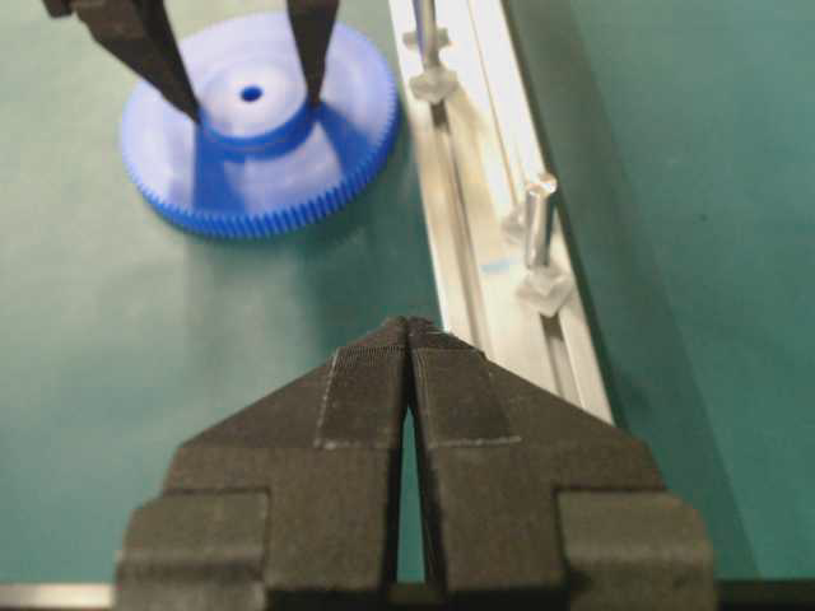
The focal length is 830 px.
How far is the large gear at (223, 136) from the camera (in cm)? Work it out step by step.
Actual size ≈ 14.6 cm
Endpoints: (128, 169), (393, 80)
Size in the image = √((393 − 128)² + (169 − 80)²) = 280 px
Distance = focal length × actual size ÷ size in the image = 830 × 14.6 ÷ 280 = 43.3 cm
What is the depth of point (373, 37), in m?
0.480
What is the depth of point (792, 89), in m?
0.428
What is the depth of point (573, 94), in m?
0.442
